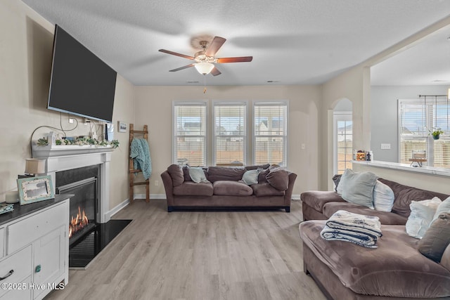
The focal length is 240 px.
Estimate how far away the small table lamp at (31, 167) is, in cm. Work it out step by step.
Edge pixels: (18, 175), (45, 172)
Real size ~ 24.5 cm
Apparent size = sqrt((45 - 18)**2 + (175 - 172)**2) = 27 px
Depth = focal length * real size / apparent size = 240 * 24.5 / 27 = 217.8 cm
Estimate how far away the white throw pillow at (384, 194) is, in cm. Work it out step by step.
Edge pixels: (379, 180), (379, 211)
Real size ~ 38.7 cm
Apparent size = 211 - 180 = 31 px
Depth = focal length * real size / apparent size = 240 * 38.7 / 31 = 299.6 cm
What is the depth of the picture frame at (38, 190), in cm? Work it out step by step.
Edge pixels: (18, 191), (53, 186)
Real size ~ 30.9 cm
Apparent size = sqrt((53 - 18)**2 + (191 - 186)**2) = 35 px
Depth = focal length * real size / apparent size = 240 * 30.9 / 35 = 211.9 cm
